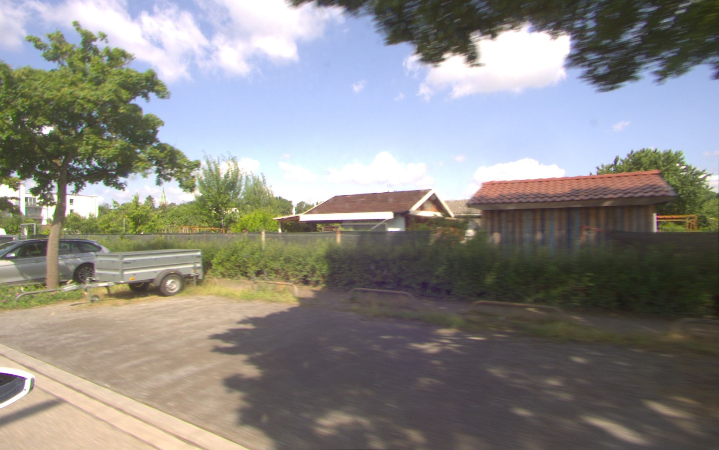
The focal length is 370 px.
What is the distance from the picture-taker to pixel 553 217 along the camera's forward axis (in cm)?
994

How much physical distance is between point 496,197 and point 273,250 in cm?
697

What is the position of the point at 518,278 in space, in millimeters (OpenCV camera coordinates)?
(3357, 941, 7777)

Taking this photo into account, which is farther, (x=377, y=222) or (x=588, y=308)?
(x=377, y=222)

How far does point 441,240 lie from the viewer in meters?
9.67

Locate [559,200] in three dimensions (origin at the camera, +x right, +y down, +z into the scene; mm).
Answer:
(5153, -780, 9513)

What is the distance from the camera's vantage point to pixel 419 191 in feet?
45.9

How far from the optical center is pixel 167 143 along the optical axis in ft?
35.0

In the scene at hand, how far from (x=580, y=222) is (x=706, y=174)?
3730 centimetres

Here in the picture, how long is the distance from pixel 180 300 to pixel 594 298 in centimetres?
881

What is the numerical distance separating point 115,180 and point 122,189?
37 centimetres

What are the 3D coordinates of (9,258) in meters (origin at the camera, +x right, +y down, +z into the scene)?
(-9.66, 0.70, 10.14)

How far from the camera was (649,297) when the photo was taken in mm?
6735

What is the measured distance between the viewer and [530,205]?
9.87 m

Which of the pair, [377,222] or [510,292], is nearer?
[510,292]

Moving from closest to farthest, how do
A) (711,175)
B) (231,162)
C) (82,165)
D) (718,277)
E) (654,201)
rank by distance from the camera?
1. (718,277)
2. (654,201)
3. (82,165)
4. (231,162)
5. (711,175)

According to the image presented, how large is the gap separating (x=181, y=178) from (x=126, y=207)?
68.5ft

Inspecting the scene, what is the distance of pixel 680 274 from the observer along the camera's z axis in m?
6.47

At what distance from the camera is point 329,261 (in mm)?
10409

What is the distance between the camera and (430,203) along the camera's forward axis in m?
14.2

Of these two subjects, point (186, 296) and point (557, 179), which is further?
point (557, 179)

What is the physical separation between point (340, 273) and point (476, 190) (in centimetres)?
523

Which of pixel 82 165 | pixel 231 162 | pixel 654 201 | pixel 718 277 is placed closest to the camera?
pixel 718 277
